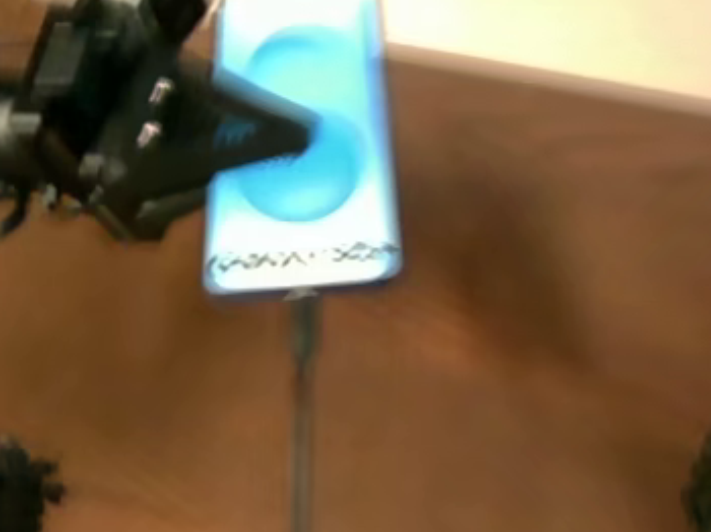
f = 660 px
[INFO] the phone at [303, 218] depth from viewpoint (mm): 249
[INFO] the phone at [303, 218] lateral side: left
